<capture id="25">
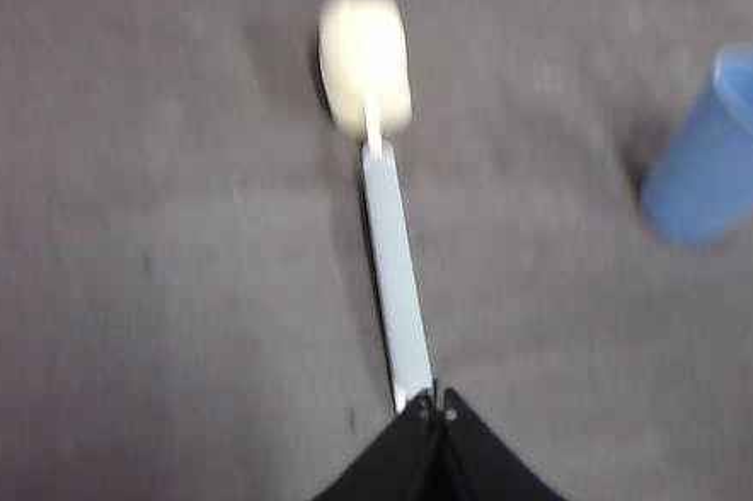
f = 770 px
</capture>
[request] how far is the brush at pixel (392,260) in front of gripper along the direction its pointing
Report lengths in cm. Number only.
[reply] 25.5
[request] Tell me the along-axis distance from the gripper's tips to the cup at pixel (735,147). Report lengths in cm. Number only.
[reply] 32.3
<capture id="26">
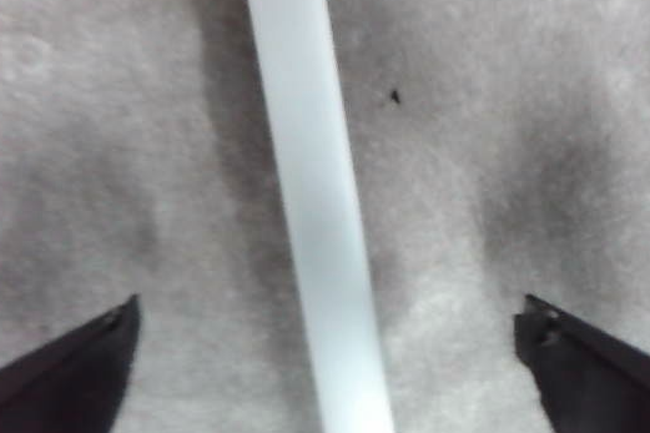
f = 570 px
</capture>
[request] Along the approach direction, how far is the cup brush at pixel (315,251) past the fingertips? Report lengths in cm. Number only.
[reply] 2.2
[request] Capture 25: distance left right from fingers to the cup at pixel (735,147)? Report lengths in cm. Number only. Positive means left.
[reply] -17.0
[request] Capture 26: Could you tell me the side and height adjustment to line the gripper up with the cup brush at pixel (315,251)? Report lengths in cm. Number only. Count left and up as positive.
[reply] [0.4, 0.6]
